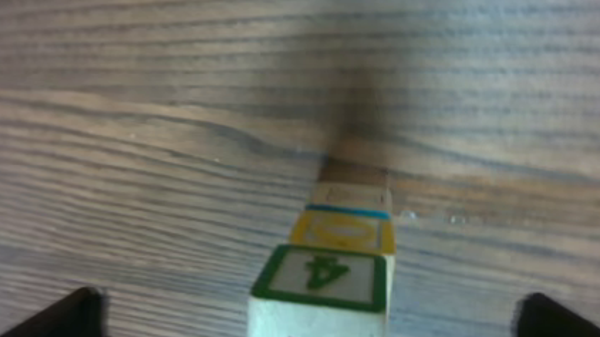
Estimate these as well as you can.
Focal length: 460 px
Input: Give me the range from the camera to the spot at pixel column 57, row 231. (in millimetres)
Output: 213 mm.
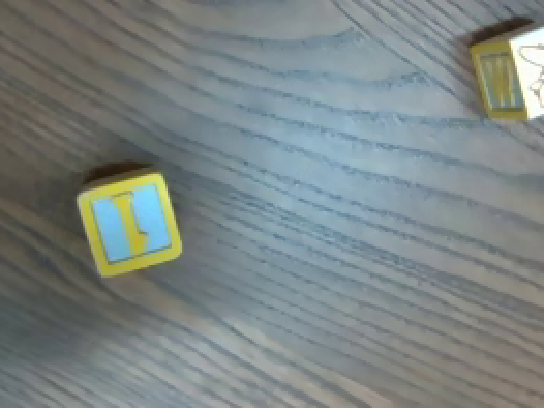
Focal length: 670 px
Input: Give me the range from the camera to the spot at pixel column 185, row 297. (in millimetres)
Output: 261 mm.
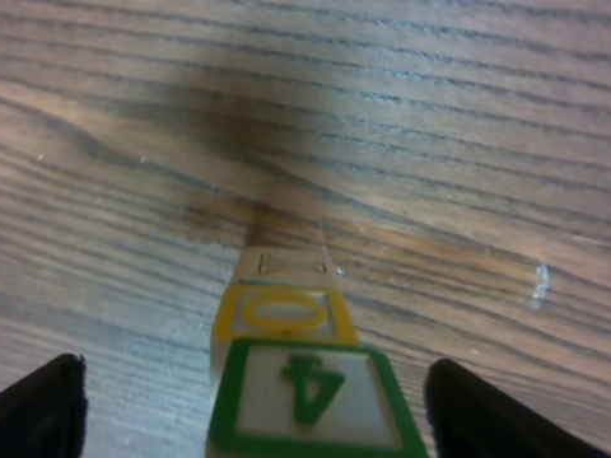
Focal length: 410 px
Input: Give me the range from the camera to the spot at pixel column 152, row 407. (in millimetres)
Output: 152 mm.
